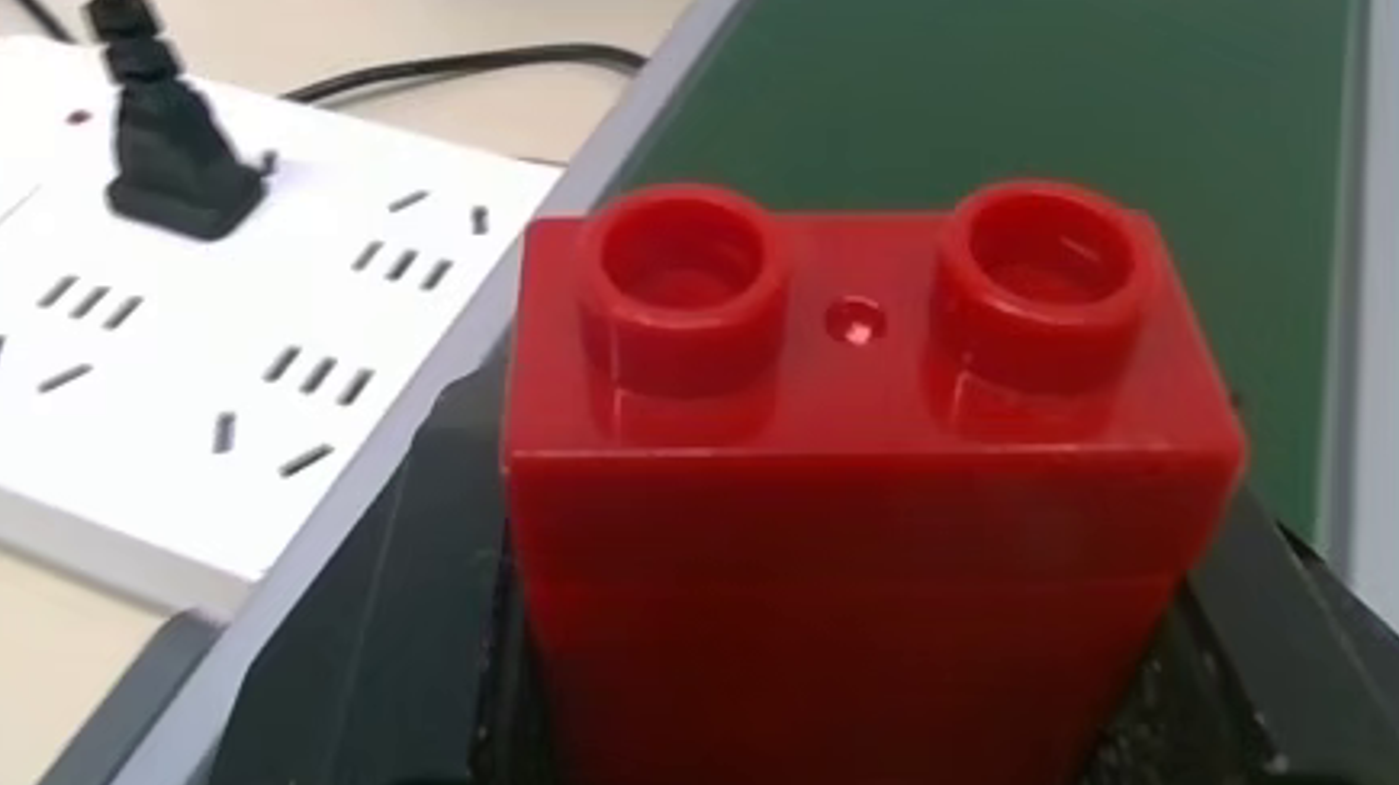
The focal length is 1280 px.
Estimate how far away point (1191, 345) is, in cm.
6.6
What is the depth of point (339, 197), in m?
0.235
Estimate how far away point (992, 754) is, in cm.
7.4
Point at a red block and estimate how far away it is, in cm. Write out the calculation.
Pixel: (869, 484)
Edge pixels: (520, 562), (1198, 555)
Apparent span = √((1198 − 520)² + (562 − 555)²) = 678 px
Actual span ≈ 3.5 cm
Depth = focal length × actual span ÷ apparent span = 1280 × 3.5 ÷ 678 = 6.6 cm
